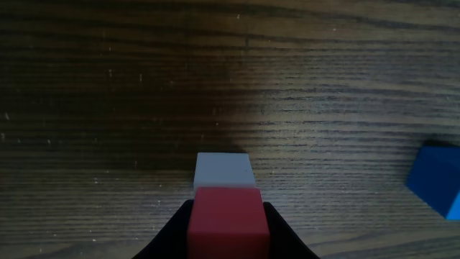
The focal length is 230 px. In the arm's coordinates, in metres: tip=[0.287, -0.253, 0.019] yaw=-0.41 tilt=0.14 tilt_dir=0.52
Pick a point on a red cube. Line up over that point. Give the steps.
Red cube: pixel (228, 216)
Spot straight below the gripper: (222, 178)
Gap right in the image ≈ -0.001 m
Gap up in the image ≈ 0.013 m, after correcting for the viewing angle (in raw pixels, the point is below the landing spot)
Image right, in the arm's axes = (cos(yaw), sin(yaw)) = (cos(-0.41), sin(-0.41)) = (0.917, -0.399)
Image up, in the arm's axes = (-sin(yaw), cos(yaw)) = (0.399, 0.917)
Move = gap right × image right + gap up × image up = -0.001 × (0.917, -0.399) + 0.013 × (0.399, 0.917) = (0.004, 0.012) m
Goal = tip + move = (0.287, -0.253) + (0.004, 0.012) = (0.291, -0.241) m
Distance to move = √(0.004² + 0.012²) = 0.013 m
Lined up before the move (within 0.02 m)? 0.013 < 0.02, so yes
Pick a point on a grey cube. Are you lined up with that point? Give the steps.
Grey cube: pixel (223, 170)
Spot straight below the gripper: (222, 178)
Gap right in the image ≈ -0.001 m
Gap up in the image ≈ 0.014 m
Image right, in the arm's axes = (cos(yaw), sin(yaw)) = (cos(-0.41), sin(-0.41)) = (0.917, -0.399)
Image up, in the arm's axes = (-sin(yaw), cos(yaw)) = (0.399, 0.917)
Move = gap right × image right + gap up × image up = -0.001 × (0.917, -0.399) + 0.014 × (0.399, 0.917) = (0.005, 0.013) m
Goal = tip + move = (0.287, -0.253) + (0.005, 0.013) = (0.292, -0.240) m
Distance to move = √(0.005² + 0.013²) = 0.014 m
Lined up (within 0.02 m)? 0.014 < 0.02, so yes
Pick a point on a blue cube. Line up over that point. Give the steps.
Blue cube: pixel (436, 180)
Spot straight below the gripper: (222, 178)
Gap right in the image ≈ 0.104 m
Gap up in the image ≈ 0.007 m
Image right, in the arm's axes = (cos(yaw), sin(yaw)) = (cos(-0.41), sin(-0.41)) = (0.917, -0.399)
Image up, in the arm's axes = (-sin(yaw), cos(yaw)) = (0.399, 0.917)
Move = gap right × image right + gap up × image up = 0.104 × (0.917, -0.399) + 0.007 × (0.399, 0.917) = (0.098, -0.035) m
Goal = tip + move = (0.287, -0.253) + (0.098, -0.035) = (0.385, -0.288) m
Distance to move = √(0.098² + (-0.035)²) = 0.104 m
Lined up before the move (within 0.02 m)? 0.104 ≥ 0.02, so no
